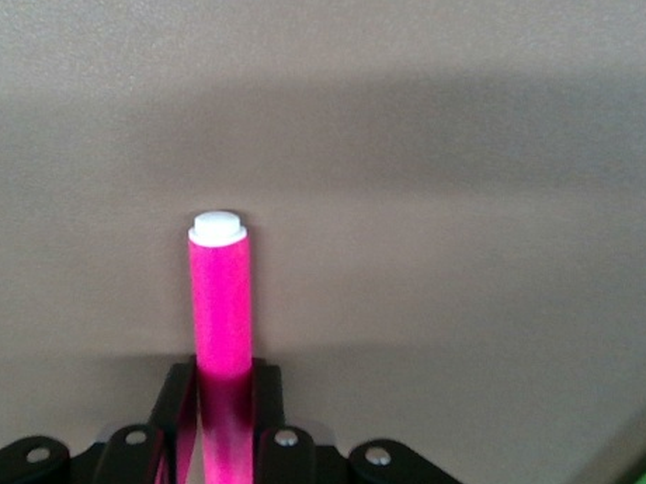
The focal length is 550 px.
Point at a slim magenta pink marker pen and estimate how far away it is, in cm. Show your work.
Location: (219, 239)
Endpoints: (198, 375), (250, 373)
Apparent size = √((250 - 198)² + (375 - 373)²) = 52 px
Actual size ≈ 1.4 cm
Distance from the camera = focal length · actual size / apparent size = 550 · 1.4 / 52 = 14.8 cm
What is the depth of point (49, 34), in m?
0.14
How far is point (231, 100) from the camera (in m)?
0.14
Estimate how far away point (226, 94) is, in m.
0.14
